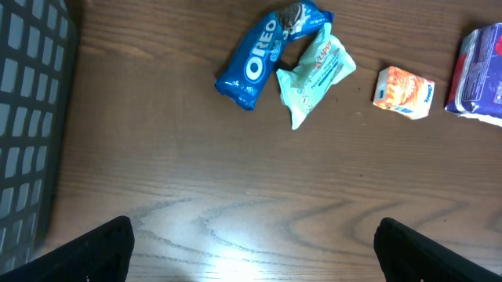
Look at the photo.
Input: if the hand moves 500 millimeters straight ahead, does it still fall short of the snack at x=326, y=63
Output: nope
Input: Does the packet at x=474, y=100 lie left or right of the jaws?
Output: right
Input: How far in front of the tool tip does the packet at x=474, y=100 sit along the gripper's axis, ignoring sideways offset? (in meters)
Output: about 0.271 meters
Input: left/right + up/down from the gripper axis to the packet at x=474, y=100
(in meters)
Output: 0.309 meters right / 0.031 meters down
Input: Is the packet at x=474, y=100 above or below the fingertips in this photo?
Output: above
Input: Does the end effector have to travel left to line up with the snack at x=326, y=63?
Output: nope
